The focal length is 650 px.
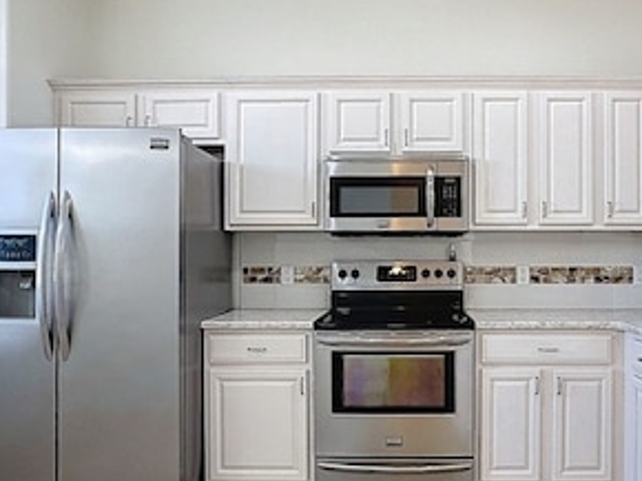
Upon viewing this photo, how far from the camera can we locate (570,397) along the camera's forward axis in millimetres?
3162

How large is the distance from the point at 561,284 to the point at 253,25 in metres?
2.46

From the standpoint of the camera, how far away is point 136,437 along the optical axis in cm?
314

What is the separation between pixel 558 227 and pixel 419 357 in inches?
44.8

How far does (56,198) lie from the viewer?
318cm

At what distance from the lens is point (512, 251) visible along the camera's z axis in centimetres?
386

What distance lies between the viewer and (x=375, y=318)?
11.9 feet

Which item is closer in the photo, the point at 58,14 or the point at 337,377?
the point at 337,377

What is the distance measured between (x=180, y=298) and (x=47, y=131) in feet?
3.19

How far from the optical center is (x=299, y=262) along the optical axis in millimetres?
4032

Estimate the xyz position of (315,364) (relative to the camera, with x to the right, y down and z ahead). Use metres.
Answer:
(-0.01, 0.63, 3.33)

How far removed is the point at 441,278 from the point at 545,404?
0.90m

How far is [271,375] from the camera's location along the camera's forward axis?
3.40m

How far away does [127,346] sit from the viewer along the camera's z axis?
3152mm

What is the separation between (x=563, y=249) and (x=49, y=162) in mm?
2812

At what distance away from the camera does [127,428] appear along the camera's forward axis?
3.14m

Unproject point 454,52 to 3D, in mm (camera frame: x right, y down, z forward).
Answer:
(835, -1145, 3939)

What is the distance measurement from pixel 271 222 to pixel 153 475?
144cm

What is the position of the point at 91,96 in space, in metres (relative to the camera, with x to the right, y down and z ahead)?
(-1.26, -0.81, 3.91)

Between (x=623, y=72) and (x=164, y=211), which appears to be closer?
(x=164, y=211)
